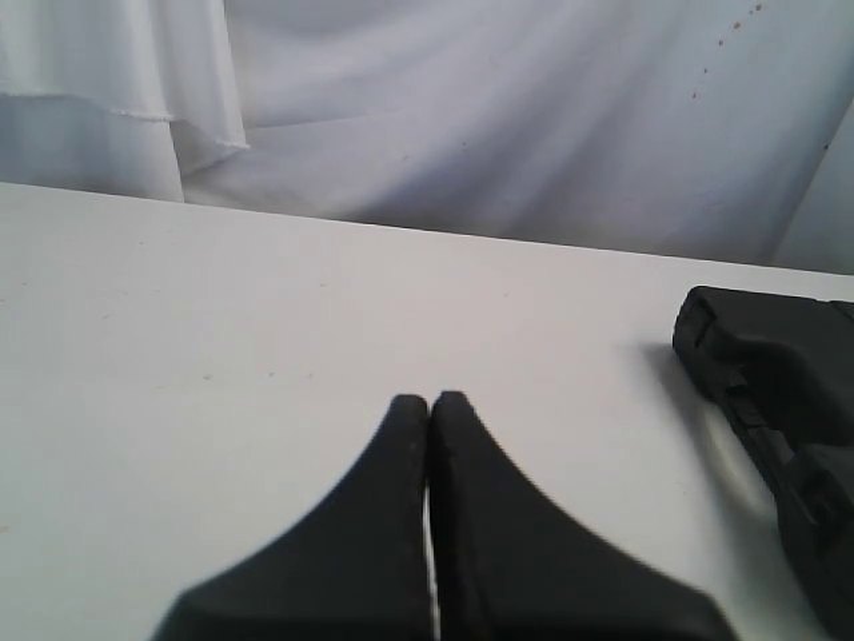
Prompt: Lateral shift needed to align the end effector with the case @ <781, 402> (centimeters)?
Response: right by 22.7

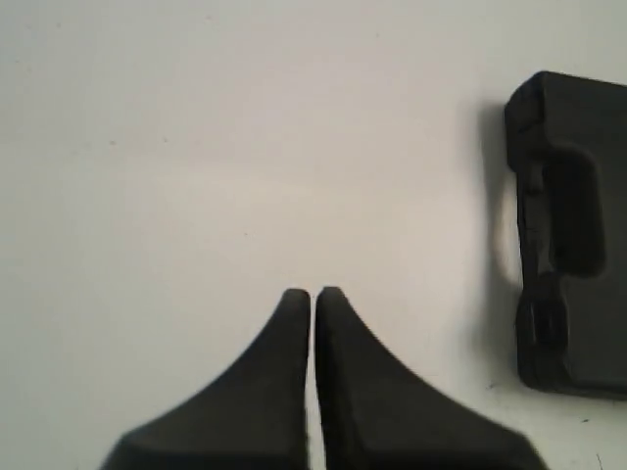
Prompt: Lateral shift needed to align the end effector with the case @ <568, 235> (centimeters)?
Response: right by 20.3

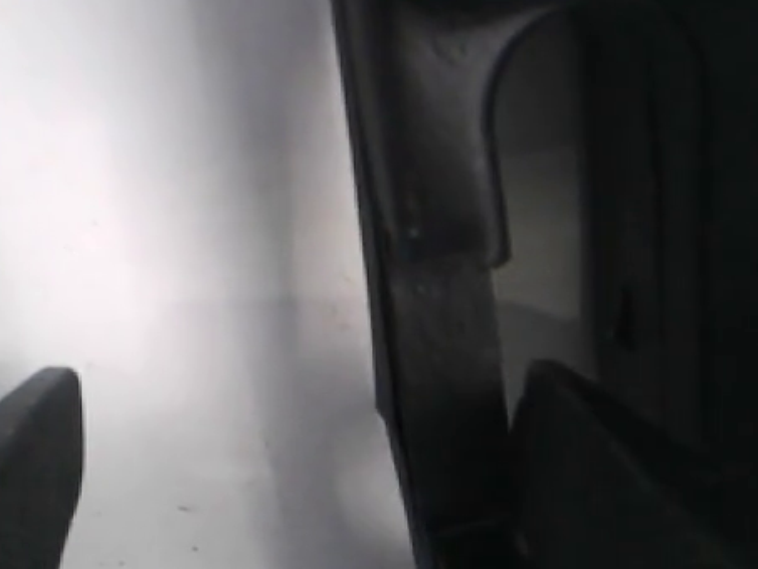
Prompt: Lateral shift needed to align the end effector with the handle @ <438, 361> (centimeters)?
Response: right by 1.7

